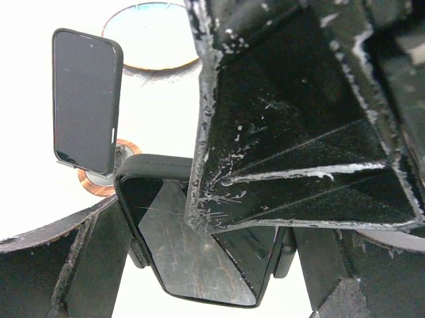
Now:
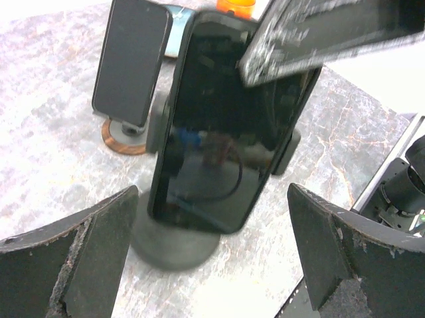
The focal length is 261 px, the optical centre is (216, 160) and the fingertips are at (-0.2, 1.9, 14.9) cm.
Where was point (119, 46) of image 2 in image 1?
[70, 89]
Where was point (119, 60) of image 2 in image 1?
[73, 105]
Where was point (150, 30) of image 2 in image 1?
[99, 68]
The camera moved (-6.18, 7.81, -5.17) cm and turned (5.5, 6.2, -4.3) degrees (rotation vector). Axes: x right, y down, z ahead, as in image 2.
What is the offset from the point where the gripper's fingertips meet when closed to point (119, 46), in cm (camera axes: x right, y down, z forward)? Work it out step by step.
Match in image 1: (70, 89)
Lens distortion: small
With the camera's turn undone = (70, 89) rotated by (-5.5, -6.2, 4.3) degrees = (40, 99)
Disparity in x = 40 - 119 = -79 px
Pixels from centre = 40 - 216 = -176 px
Depth = (focal length × move right - pixels from centre × move ahead) / disparity = (261 × (-6.18) - (-176) × (-5.17)) / (-79) = (-1612.98 - 909.92) / (-79) = -2522.9 / (-79) = 31.9 cm
Right of the camera ≈ -11.9 cm
Down from the camera ≈ -14.1 cm
Offset = (right, down, depth) - fingertips = (-11.9, -14.1, 31.9) - (-0.2, 1.9, 14.9) = (-11.7, -16.0, 17.0) cm
Between the fingers? no
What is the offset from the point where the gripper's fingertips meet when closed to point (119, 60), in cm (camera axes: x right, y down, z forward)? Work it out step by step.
Match in image 1: (73, 105)
Lens distortion: small
With the camera's turn undone = (73, 105) rotated by (-5.5, -6.2, 4.3) degrees = (41, 116)
Disparity in x = 41 - 119 = -78 px
Pixels from centre = 41 - 216 = -175 px
Depth = (focal length × move right - pixels from centre × move ahead) / disparity = (261 × (-6.18) - (-175) × (-5.17)) / (-78) = (-1612.98 - 904.75) / (-78) = -2517.73 / (-78) = 32.3 cm
Right of the camera = (x - centre x) × depth / focal length = (119 - 216) × 32.3 / 261 = -12.0 cm
Down from the camera = (y - centre y) × depth / focal length = (60 - 160) × 32.3 / 261 = -12.4 cm
Offset = (right, down, depth) - fingertips = (-12.0, -12.4, 32.3) - (-0.2, 1.9, 14.9) = (-11.8, -14.3, 17.4) cm
Between the fingers? no
